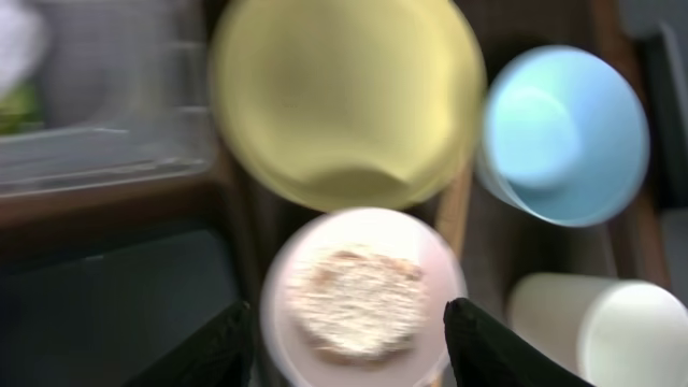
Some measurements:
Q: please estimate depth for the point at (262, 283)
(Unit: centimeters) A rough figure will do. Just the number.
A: 24
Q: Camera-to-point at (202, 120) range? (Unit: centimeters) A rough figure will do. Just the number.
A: 24
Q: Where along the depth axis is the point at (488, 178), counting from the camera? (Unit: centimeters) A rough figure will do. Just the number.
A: 24
